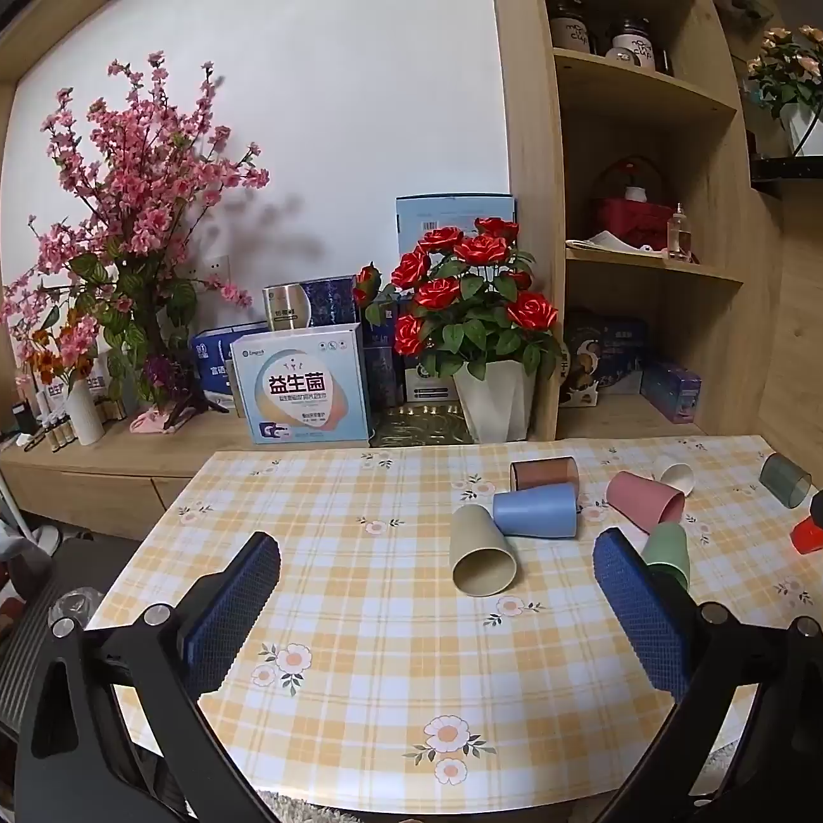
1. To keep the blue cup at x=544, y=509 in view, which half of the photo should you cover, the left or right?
Left.
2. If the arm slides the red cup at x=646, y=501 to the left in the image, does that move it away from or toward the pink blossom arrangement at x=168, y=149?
Toward.
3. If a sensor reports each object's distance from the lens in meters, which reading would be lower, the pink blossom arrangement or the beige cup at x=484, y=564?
The beige cup.
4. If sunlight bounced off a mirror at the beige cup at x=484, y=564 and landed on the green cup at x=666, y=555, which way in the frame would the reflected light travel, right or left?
Right.
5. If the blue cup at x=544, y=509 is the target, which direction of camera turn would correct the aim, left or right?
Right.
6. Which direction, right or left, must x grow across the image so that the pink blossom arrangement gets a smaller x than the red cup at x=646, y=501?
Right.
